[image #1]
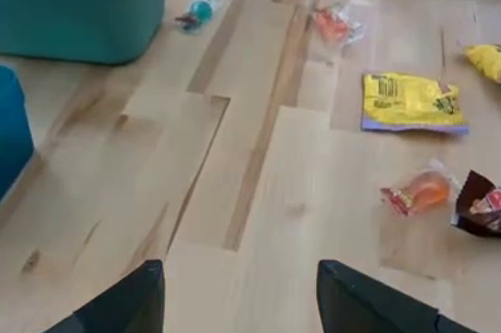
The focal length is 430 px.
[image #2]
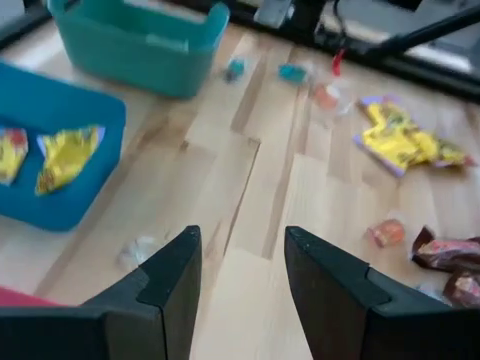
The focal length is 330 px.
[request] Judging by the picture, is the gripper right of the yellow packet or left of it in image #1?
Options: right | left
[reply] left
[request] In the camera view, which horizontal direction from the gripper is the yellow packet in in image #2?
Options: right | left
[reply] left
